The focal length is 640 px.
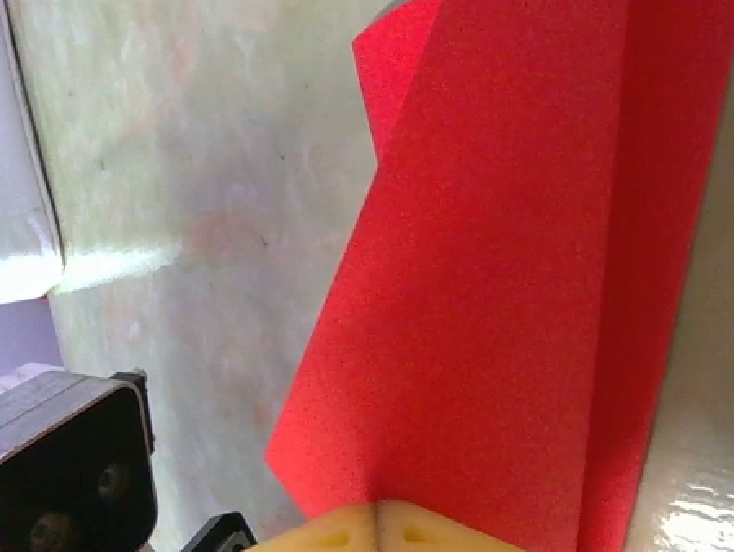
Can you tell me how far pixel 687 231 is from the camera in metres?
0.086

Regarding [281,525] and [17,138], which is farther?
[17,138]

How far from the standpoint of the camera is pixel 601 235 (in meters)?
0.090

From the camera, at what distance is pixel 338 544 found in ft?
0.254

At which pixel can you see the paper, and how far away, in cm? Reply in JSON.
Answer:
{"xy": [540, 218], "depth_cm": 9.1}

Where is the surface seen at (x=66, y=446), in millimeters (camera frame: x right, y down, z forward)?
(-60, 34, 126)

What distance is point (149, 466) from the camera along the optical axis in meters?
0.152

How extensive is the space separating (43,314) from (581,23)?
0.692 m

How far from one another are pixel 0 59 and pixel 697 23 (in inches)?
20.04

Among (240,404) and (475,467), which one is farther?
(240,404)

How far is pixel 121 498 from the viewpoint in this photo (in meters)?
0.143

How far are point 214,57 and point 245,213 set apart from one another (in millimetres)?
49

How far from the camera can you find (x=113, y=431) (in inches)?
5.47

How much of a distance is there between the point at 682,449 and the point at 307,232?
0.108m

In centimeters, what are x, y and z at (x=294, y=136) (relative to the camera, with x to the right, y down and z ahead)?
(-1.9, -3.7, 16.9)

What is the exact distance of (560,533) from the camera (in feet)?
0.345

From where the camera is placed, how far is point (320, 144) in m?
0.159

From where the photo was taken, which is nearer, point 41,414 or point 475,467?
point 475,467
